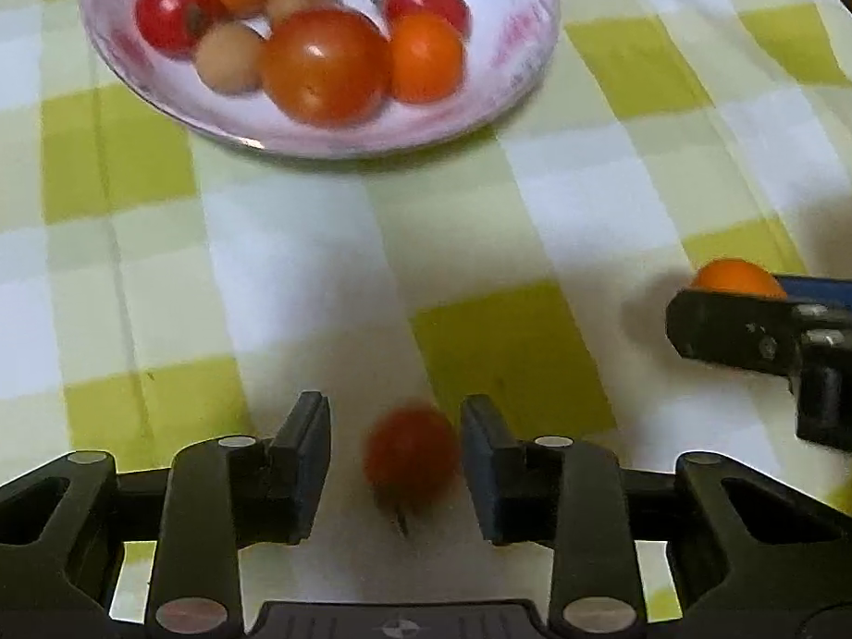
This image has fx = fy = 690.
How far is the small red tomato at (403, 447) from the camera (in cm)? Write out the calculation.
Actual size ~ 3.1 cm
Edge pixels: (382, 416), (440, 503)
Size in pixels = sqrt((440 - 382)**2 + (503 - 416)**2) = 105 px
Depth = focal length * actual size / size in pixels = 690 * 3.1 / 105 = 20.4 cm
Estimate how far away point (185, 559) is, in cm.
7.1
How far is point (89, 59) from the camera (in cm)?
24.8
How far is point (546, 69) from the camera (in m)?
0.284
